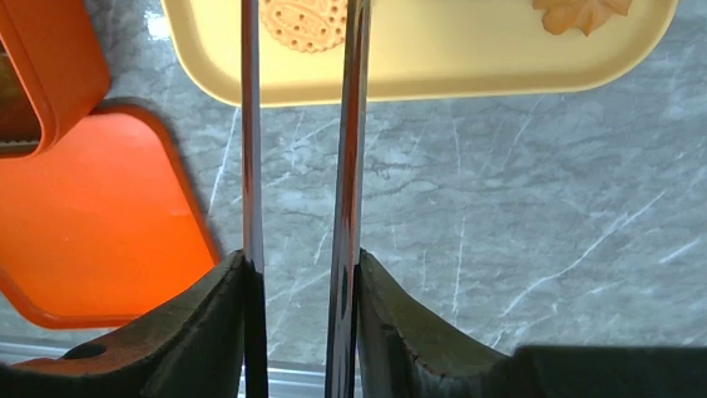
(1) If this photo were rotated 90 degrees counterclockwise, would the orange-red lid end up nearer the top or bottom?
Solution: bottom
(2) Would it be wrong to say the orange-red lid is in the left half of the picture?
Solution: no
